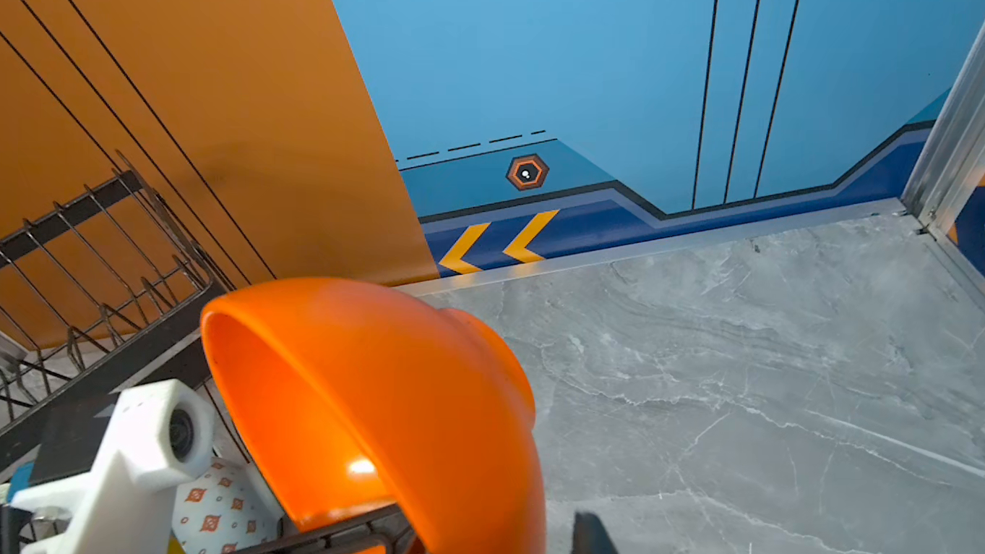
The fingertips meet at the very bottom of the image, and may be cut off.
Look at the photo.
Prompt: What offset, measured in the gripper's frame, separates the fingertips from the glossy orange round bowl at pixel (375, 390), in inches?
Response: I can touch the glossy orange round bowl with my fingertips by moving 0.9 inches left, 1.1 inches up and 0.3 inches forward.

